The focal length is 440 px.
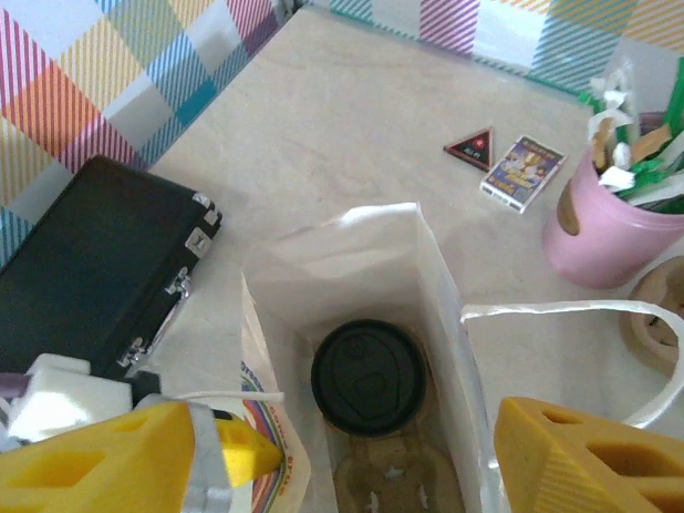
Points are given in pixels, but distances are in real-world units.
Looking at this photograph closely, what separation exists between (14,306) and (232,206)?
0.913 feet

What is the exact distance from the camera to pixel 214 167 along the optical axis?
61.7cm

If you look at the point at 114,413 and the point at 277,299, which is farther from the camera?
the point at 277,299

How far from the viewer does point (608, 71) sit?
0.544 metres

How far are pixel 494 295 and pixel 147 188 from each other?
42.9 cm

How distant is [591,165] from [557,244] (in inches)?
4.52

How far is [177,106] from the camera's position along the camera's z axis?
696 mm

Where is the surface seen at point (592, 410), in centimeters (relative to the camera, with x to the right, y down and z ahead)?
(24.2, 14.9, 41.8)

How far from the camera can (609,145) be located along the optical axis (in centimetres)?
33.8

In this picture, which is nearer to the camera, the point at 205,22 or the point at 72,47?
the point at 72,47

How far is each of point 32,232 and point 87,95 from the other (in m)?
0.191

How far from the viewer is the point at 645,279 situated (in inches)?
15.51

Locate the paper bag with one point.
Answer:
[441, 281]

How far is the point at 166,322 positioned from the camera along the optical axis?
520 millimetres

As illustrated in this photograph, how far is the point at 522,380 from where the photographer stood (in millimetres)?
439

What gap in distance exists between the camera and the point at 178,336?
0.518 metres

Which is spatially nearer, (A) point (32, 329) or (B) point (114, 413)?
(B) point (114, 413)

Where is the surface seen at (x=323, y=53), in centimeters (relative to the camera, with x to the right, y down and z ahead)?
(-2.8, -31.6, 67.8)
